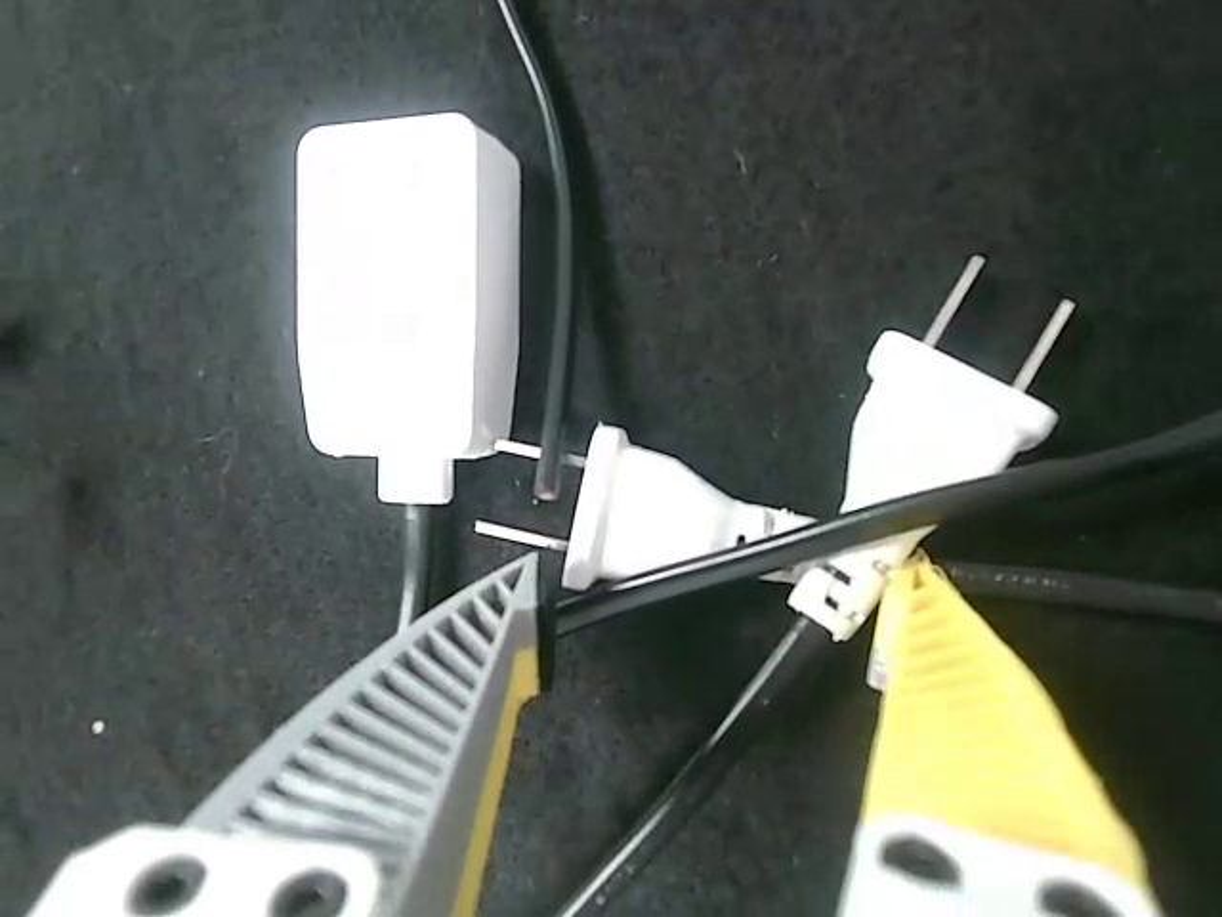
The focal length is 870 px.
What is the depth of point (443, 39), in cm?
14.7
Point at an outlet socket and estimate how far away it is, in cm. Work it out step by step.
Position in the image: (407, 287)
Endpoints: (408, 117), (408, 503)
Apparent size = 503 - 117 = 386 px
True size: about 5.7 cm
Distance = focal length * true size / apparent size = 870 * 5.7 / 386 = 12.8 cm
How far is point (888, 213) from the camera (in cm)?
12.6
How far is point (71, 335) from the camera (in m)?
0.167
